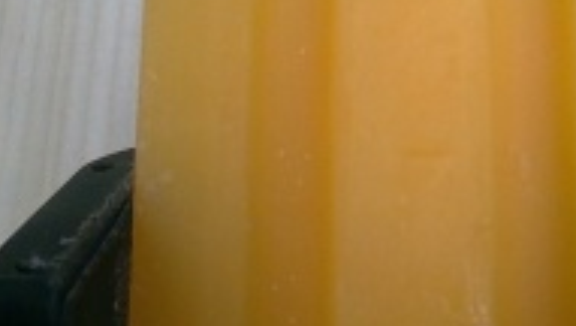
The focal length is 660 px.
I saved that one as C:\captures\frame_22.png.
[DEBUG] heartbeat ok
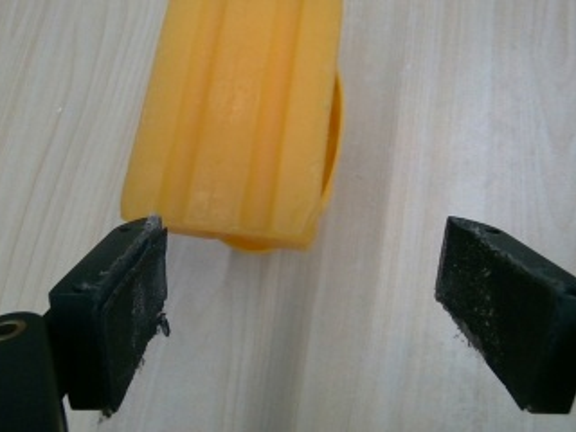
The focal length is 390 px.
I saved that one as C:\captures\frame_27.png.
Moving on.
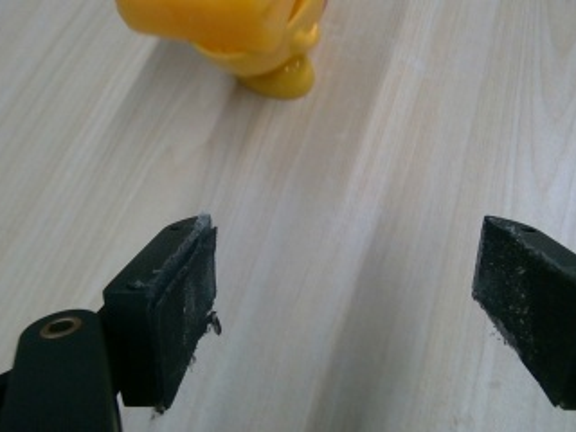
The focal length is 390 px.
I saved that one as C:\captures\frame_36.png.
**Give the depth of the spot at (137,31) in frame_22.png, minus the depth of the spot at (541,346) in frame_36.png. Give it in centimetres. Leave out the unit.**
10.5

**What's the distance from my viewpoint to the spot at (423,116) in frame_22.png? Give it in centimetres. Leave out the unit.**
7.2

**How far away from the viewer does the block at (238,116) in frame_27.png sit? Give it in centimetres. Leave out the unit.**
13.9

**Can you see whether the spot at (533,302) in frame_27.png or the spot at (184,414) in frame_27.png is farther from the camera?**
spot at (184,414) in frame_27.png

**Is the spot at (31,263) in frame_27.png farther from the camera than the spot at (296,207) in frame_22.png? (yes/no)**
yes

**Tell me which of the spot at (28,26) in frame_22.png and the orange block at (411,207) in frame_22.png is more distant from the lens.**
spot at (28,26) in frame_22.png

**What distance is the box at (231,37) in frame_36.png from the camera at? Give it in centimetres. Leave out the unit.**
15.0

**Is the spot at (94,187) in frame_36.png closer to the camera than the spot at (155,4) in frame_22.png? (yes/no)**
no

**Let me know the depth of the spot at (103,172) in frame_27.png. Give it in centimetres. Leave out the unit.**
23.4

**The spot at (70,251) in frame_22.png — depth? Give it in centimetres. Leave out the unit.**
7.0

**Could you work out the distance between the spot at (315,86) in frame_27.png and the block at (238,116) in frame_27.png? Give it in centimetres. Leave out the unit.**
2.9

